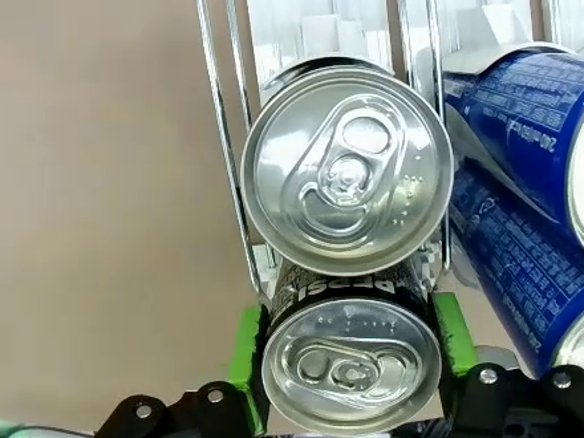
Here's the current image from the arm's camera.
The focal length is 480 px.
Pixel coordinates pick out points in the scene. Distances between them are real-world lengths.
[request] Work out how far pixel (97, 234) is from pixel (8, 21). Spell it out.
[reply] Five inches.
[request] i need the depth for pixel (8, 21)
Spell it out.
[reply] Nine inches.
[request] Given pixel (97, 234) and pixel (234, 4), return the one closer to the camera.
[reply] Pixel (234, 4).
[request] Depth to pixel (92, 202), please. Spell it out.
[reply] Ten inches.
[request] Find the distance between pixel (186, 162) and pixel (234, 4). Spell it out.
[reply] Three inches.
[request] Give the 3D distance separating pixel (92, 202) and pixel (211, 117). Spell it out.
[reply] Three inches.
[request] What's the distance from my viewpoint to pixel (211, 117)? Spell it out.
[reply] Nine inches.
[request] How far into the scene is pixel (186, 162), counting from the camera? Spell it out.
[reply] Ten inches.
